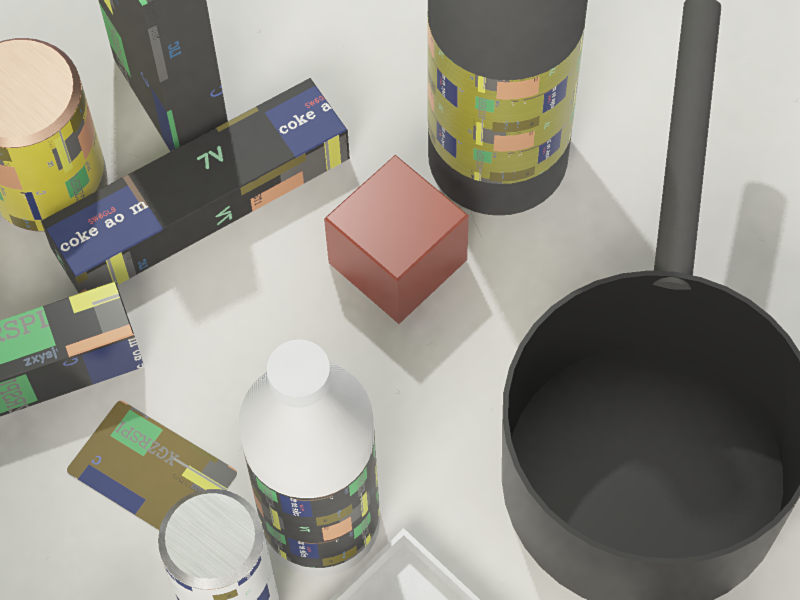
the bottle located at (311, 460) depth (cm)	97.9
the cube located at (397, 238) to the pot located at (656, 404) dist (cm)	18.0
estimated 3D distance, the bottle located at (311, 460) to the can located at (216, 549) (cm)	6.6
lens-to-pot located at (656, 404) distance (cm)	116.0
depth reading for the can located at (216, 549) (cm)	98.8
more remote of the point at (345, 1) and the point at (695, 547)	point at (345, 1)
